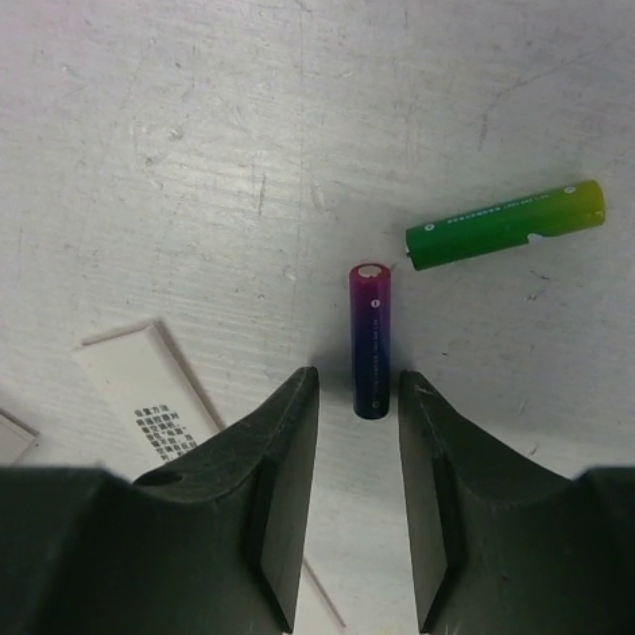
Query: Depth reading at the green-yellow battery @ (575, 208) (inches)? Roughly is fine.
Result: 4 inches
